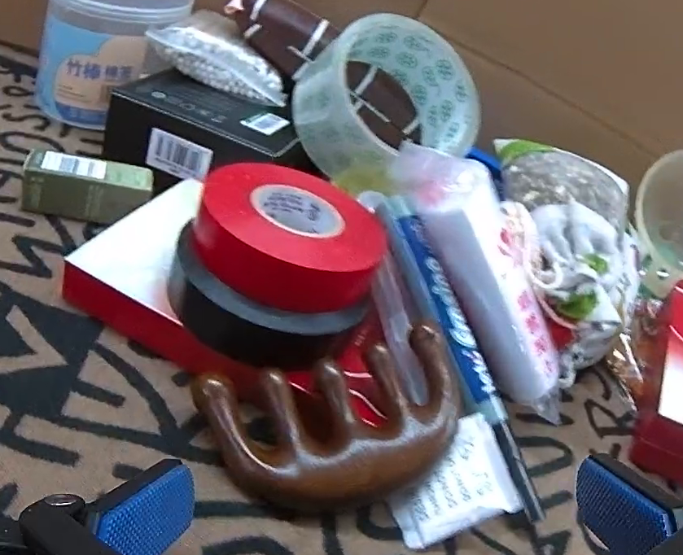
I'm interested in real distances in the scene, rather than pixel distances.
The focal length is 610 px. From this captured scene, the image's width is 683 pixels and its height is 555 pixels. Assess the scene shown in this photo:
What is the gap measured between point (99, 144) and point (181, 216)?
109 mm

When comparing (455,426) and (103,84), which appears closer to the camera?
(455,426)

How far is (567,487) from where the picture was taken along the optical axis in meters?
0.249

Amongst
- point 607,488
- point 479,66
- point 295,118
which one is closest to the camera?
point 607,488

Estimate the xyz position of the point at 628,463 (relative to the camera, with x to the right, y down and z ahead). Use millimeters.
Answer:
(151, 97, 286)

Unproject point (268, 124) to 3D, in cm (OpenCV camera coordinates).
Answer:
(-4.0, -8.2, 31.9)

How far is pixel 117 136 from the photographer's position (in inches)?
12.18

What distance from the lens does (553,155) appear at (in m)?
0.321

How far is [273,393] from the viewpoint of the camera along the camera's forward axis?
20.0 cm

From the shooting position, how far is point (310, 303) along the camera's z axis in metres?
0.213

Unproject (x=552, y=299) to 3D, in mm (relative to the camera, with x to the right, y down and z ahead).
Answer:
(93, 9, 258)

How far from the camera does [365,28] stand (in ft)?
0.976

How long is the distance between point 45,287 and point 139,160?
0.108 meters

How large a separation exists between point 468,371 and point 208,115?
185mm

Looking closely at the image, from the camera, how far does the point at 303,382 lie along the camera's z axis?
0.213m

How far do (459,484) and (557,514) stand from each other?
0.065 meters

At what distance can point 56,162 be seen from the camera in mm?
258

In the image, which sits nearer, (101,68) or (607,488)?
(607,488)

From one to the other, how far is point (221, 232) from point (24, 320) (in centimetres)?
8.5

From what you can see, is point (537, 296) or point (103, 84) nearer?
point (537, 296)

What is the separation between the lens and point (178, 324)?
0.706ft

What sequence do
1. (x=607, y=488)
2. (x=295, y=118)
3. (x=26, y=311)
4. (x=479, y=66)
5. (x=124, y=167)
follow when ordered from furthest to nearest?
(x=479, y=66) → (x=295, y=118) → (x=124, y=167) → (x=26, y=311) → (x=607, y=488)

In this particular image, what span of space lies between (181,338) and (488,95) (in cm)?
28.2
